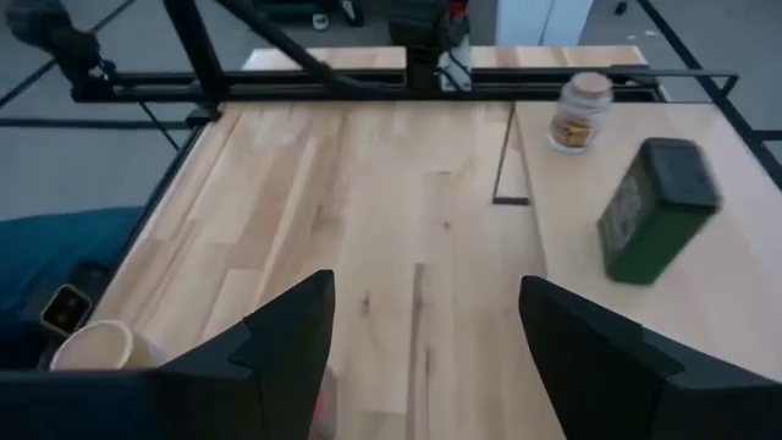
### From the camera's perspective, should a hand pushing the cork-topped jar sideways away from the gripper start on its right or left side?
left

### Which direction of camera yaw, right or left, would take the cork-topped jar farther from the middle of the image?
left

